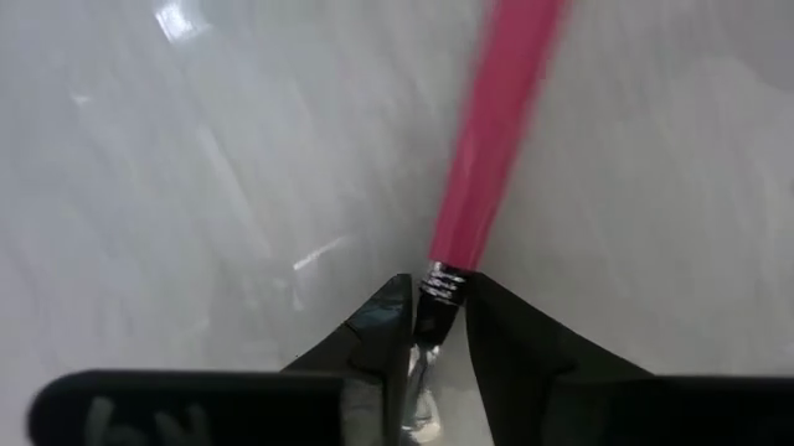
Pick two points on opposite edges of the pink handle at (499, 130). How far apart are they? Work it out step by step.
Actual size ~ 1.2 cm
Opposite edges: (466, 121), (520, 136)
Size in pixels = sqrt((520 - 466)**2 + (136 - 121)**2) = 56 px
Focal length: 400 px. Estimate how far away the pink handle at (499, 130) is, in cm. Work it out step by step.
Distance = focal length * actual size / size in pixels = 400 * 1.2 / 56 = 8.6 cm
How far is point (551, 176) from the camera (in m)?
0.093
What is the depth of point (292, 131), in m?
0.091
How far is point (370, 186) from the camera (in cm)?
9.2
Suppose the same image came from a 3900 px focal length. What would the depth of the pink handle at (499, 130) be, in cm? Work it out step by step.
Distance = focal length * actual size / size in pixels = 3900 * 1.2 / 56 = 83.6 cm
